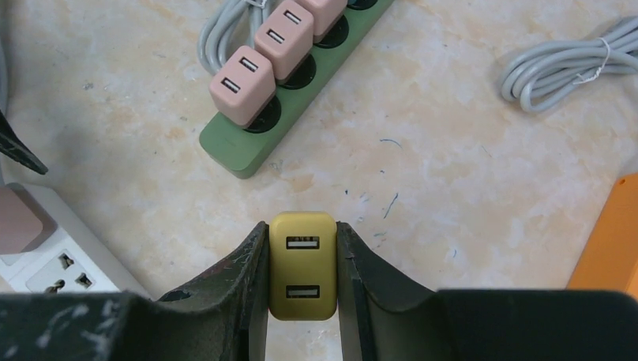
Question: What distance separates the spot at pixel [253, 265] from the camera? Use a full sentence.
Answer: From the viewpoint of this photo, the spot at pixel [253, 265] is 9.8 centimetres away.

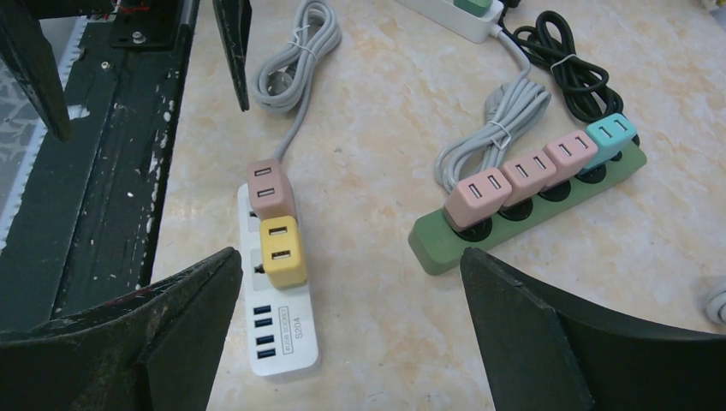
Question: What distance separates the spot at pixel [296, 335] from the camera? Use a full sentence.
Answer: From the viewpoint of this photo, the spot at pixel [296, 335] is 26.7 centimetres away.

